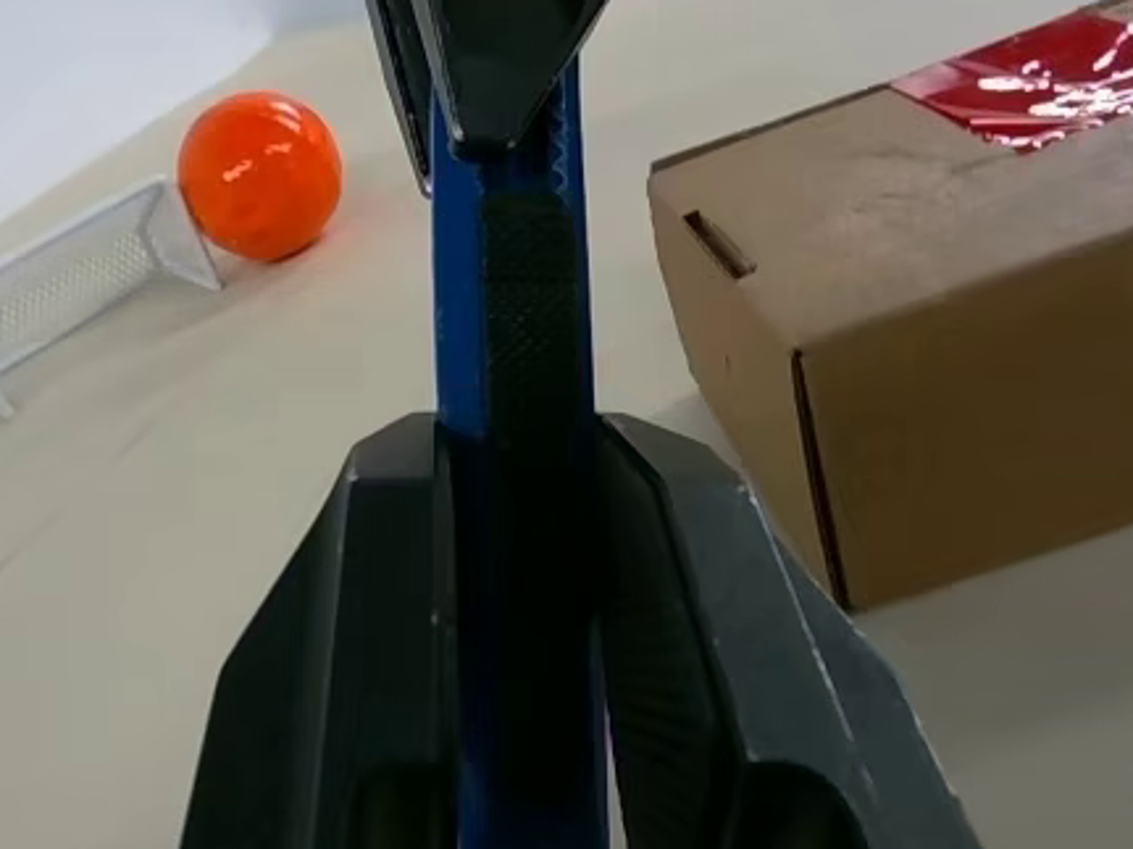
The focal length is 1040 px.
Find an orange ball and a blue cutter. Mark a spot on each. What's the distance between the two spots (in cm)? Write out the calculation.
Orange ball: at (258, 177), depth ≈ 42.1 cm
Blue cutter: at (506, 424), depth ≈ 8.5 cm
Offset in the image plane ≈ 12.0 cm
Depth offset = 42.1 - 8.5 = 33.6 cm
Straight-line distance = sqrt(offset in the image plane^2 + depth offset^2) = sqrt(12.0^2 + 33.6^2) = 35.7 cm
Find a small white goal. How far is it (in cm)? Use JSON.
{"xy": [74, 290], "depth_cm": 43.4}
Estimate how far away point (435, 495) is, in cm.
7.7
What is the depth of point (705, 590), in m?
0.067
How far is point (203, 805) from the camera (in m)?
0.060
